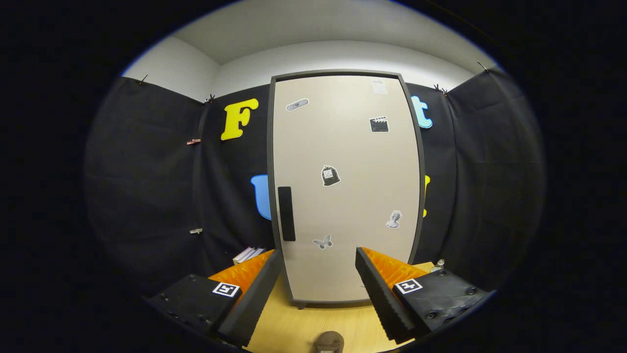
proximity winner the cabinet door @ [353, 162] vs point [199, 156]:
The cabinet door @ [353, 162].
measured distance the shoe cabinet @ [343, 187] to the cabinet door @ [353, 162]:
68 mm.
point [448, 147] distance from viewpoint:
838 mm.
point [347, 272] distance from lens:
372 mm.
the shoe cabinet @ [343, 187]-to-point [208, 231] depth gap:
500 mm.
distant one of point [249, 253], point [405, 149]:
Point [249, 253].
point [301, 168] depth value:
366 mm.
